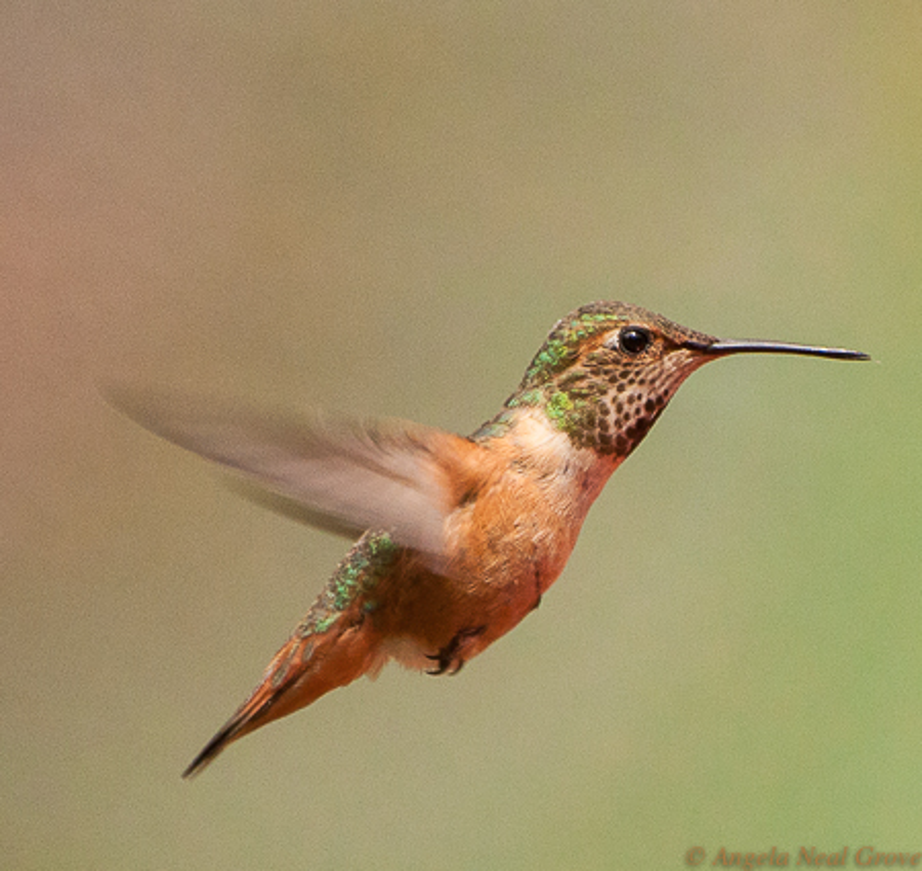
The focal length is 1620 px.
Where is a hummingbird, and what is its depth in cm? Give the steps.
Position in the image: (447, 499)
Opposite edges: (183, 775), (853, 351)
Span in the image = sqrt((853 - 183)^2 + (775 - 351)^2) = 793 px
Real span: about 7.7 cm
Depth = focal length * real span / span in the image = 1620 * 7.7 / 793 = 15.7 cm
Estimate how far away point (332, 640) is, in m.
0.168
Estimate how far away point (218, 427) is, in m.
0.138
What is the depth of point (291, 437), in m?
0.139
